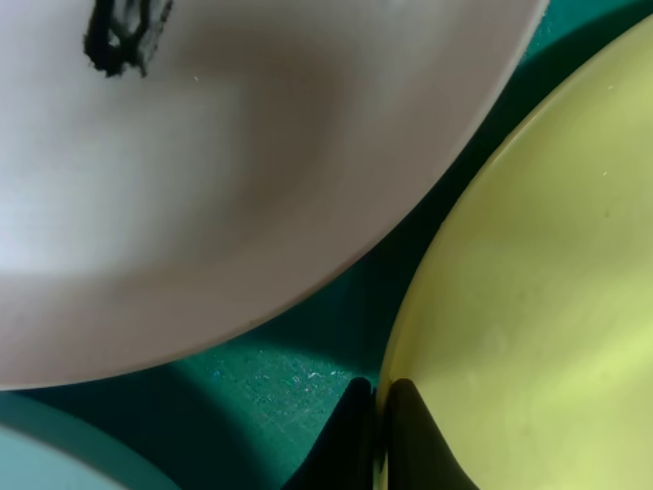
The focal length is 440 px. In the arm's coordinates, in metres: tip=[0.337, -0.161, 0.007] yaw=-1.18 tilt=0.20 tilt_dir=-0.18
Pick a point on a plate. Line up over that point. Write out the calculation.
Plate: pixel (600, 347)
Spot straight below the gripper: (371, 374)
Gap right in the image: about 0.056 m
Gap up in the image: about 0.006 m
Image right, in the arm's axes = (cos(yaw), sin(yaw)) = (cos(-1.18), sin(-1.18)) = (0.381, -0.925)
Image up, in the arm's axes = (-sin(yaw), cos(yaw)) = (0.925, 0.381)
Move = gap right * image right + gap up * image up = 0.056 * (0.381, -0.925) + 0.006 * (0.925, 0.381) = (0.027, -0.050) m
New position = tip + move = (0.337, -0.161) + (0.027, -0.050) = (0.364, -0.211) m
Distance to move = sqrt(0.027^2 + (-0.050)^2) = 0.057 m
Already lined up (within 0.02 m)? 0.057 >= 0.02, so no
